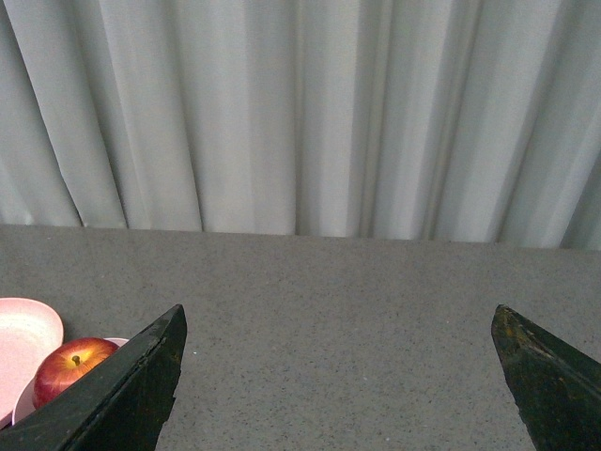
need to line the fingers up with the apple seen at column 78, row 356, which way, left or right? -> Left.
Given the wrist camera frame, should the end effector be moved up or down to point directly at the apple seen at column 78, row 356? -> Down.
how far do the fingers have to go forward to get to the apple seen at column 78, row 356
(in cm) -> Approximately 15.2 cm.
